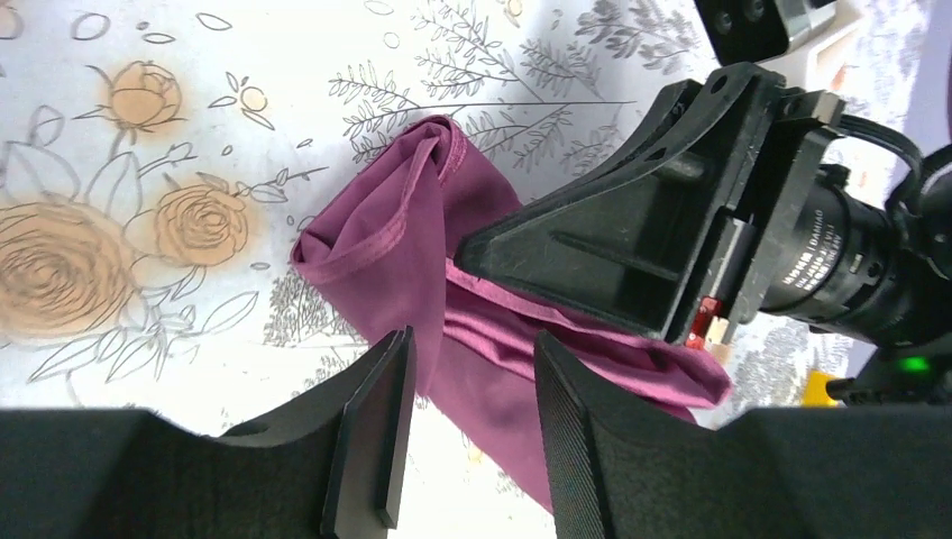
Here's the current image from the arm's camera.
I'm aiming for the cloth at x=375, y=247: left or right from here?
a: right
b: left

b: left

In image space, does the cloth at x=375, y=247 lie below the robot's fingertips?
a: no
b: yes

a: no

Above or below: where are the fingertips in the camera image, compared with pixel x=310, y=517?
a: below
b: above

b: above

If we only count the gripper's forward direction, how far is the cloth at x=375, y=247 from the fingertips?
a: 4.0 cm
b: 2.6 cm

b: 2.6 cm

